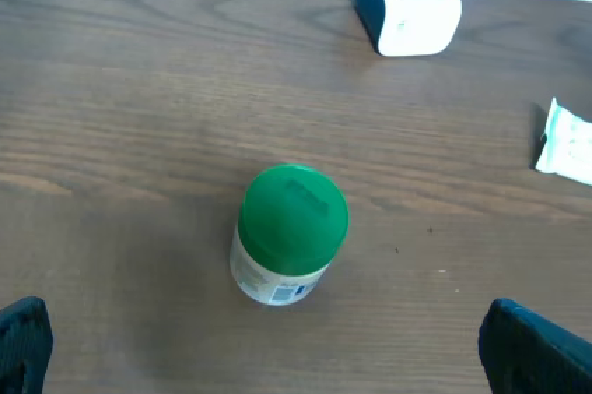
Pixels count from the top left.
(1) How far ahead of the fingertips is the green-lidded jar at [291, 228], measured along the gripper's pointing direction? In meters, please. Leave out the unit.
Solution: 0.151
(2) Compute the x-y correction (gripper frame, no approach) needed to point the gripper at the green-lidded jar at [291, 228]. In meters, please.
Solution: right: 0.017 and down: 0.079
